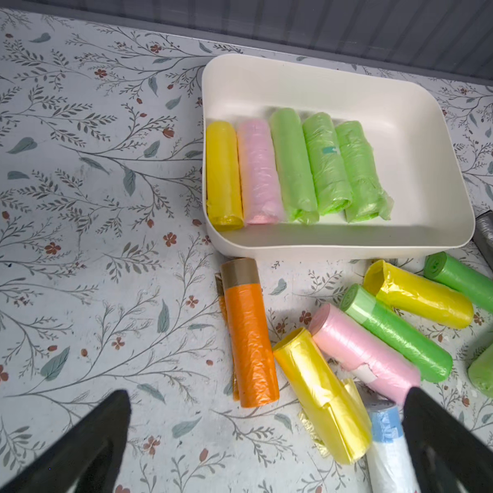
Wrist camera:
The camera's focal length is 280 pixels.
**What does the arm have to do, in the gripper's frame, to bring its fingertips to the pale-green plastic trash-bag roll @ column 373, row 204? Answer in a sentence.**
Go 147 mm to the right, 33 mm down and 293 mm forward.

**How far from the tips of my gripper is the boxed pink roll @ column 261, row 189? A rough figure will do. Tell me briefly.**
Approximately 270 mm.

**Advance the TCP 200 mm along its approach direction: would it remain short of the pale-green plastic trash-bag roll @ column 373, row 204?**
yes

